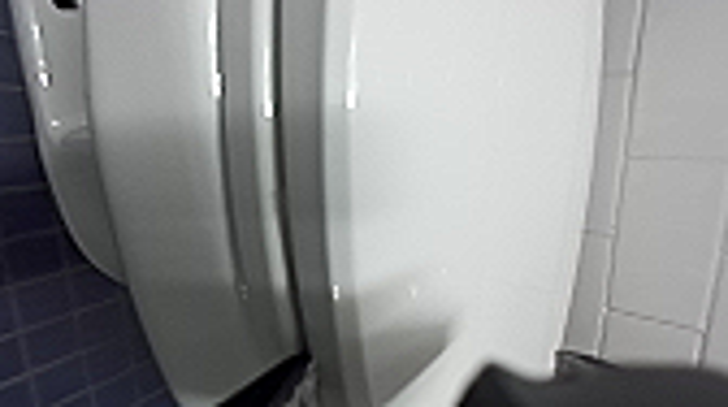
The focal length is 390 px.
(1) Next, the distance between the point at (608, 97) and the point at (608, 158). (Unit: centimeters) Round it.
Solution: 6 cm
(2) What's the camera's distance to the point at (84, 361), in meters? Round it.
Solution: 0.48 m
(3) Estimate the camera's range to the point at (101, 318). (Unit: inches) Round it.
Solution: 19 in
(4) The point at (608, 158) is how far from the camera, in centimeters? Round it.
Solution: 38 cm
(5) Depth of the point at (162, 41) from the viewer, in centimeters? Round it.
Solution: 11 cm
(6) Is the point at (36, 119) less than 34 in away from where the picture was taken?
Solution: yes
